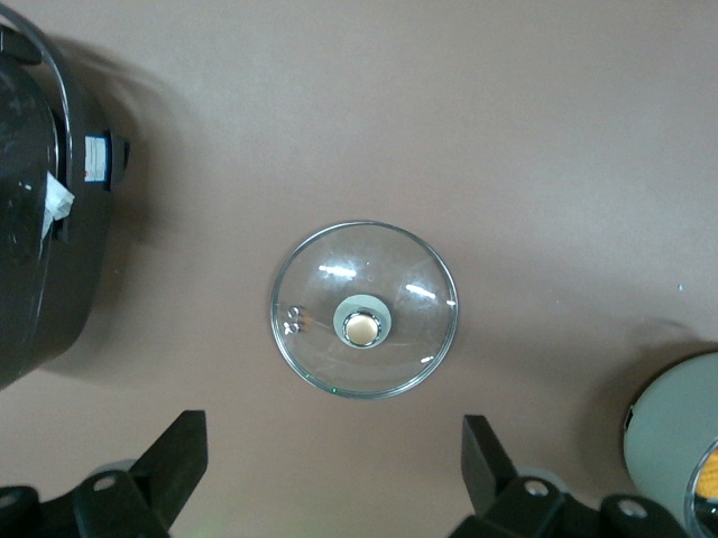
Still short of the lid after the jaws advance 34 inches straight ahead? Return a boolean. false
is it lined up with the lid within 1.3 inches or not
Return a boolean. true
